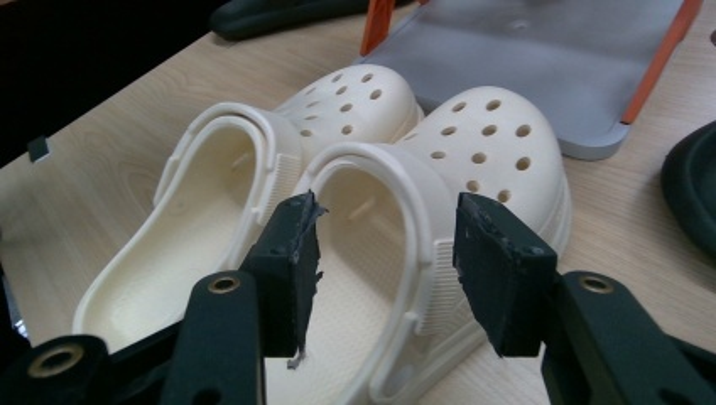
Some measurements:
- In this image, which is closer: point 73,130 or point 203,140?
- Looks like point 203,140.
- Need to know the nearer one: point 493,284 or point 424,341.
- Point 493,284 is nearer.
- Please tell me the depth of point 465,252 as seen from the camera. (Unit: meters)
- Depth: 0.090 m.
- Let me know the depth of point 384,100. (Unit: meters)
- That's 0.236 m.
- What is the depth value of point 132,311, in meters?
- It's roughly 0.210 m from the lens.
- Please estimate how far point 384,100 lies from point 73,130. (Unit: meters)
- About 0.408 m.
- What's the distance between point 132,311 and point 465,252, in meters?
- About 0.203 m.
